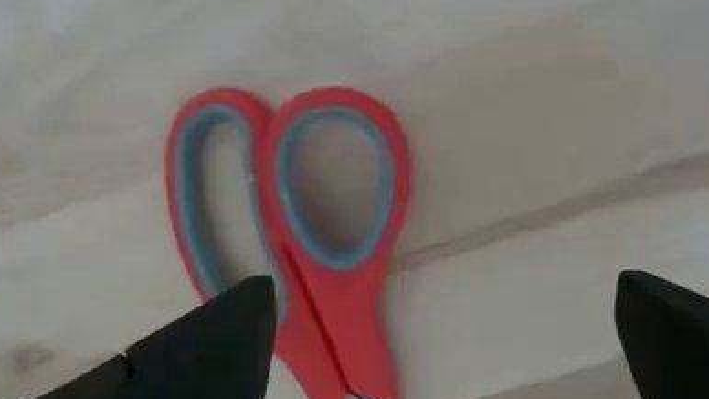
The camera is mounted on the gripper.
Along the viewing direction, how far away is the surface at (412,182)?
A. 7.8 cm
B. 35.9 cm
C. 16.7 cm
C.

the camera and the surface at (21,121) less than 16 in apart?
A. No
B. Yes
B.

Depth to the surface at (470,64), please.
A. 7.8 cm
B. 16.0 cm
B.

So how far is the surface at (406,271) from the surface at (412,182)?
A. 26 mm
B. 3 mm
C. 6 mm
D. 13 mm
A.

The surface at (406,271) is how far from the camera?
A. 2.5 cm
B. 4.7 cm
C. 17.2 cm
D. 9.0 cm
C.

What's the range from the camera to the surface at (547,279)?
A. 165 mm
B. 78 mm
A.

